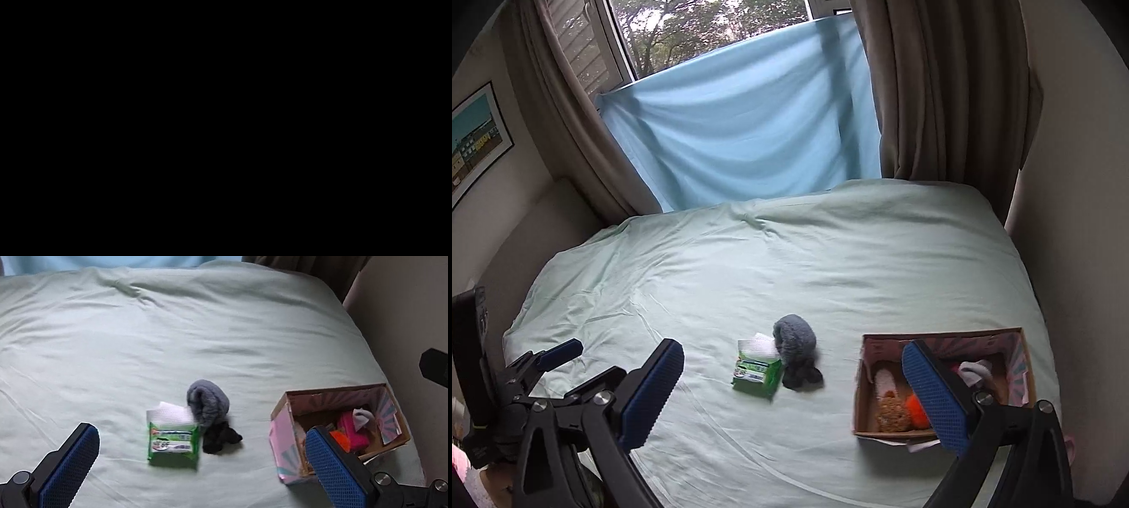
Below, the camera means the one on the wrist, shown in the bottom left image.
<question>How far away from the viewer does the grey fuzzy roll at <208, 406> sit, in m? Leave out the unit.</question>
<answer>0.51</answer>
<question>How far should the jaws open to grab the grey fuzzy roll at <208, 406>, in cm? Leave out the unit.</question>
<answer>8</answer>
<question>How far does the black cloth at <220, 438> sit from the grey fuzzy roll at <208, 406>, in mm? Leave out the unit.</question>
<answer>77</answer>
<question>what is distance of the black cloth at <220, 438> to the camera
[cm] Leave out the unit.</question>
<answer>51</answer>
